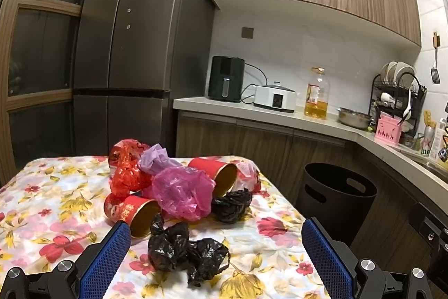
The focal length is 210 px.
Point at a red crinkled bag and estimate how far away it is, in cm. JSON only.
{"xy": [127, 171], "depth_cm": 33.9}
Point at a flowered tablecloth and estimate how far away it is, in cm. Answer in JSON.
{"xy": [46, 206], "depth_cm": 31.3}
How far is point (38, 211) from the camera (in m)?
0.291
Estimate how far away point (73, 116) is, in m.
1.144
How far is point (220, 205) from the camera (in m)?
0.362
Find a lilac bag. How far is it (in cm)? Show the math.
Location: (155, 157)
Opposite edges: (152, 146), (161, 171)
Apparent size = √((161 - 152)² + (171 - 146)²) = 27 px
True size ≈ 4.4 cm
Depth = focal length × true size / apparent size = 210 × 4.4 / 27 = 34.2 cm
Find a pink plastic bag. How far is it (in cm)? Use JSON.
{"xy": [182, 193], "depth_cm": 34.3}
